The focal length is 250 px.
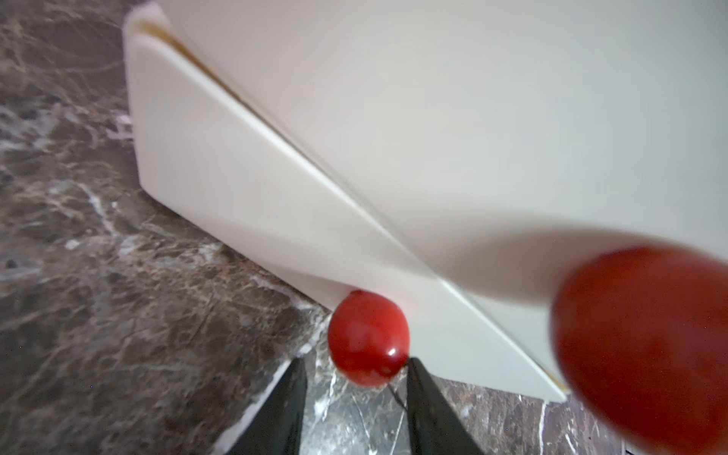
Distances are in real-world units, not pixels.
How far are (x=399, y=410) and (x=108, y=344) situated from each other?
0.135m

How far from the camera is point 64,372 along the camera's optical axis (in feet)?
0.244

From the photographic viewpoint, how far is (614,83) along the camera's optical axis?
36 millimetres

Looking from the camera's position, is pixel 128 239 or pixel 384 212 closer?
pixel 384 212

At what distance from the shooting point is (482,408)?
19.0 centimetres

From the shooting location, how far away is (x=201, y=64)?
0.163ft

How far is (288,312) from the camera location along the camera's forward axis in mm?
119

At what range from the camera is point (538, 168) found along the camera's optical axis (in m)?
0.044

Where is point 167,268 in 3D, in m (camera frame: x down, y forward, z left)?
(0.014, 0.095, 0.070)

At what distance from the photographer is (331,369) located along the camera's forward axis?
125 millimetres

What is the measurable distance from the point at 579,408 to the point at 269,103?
0.457 metres

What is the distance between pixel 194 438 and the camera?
88 millimetres

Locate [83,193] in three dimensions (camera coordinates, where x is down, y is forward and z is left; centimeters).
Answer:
(-1.1, 8.6, 9.2)

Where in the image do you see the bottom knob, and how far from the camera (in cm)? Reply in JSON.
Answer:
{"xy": [369, 339], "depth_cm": 8.6}

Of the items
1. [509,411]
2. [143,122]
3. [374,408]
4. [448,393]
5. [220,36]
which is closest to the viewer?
[220,36]

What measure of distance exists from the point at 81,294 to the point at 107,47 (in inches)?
3.54

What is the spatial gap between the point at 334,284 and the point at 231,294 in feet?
0.140

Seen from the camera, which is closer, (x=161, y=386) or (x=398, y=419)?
(x=161, y=386)
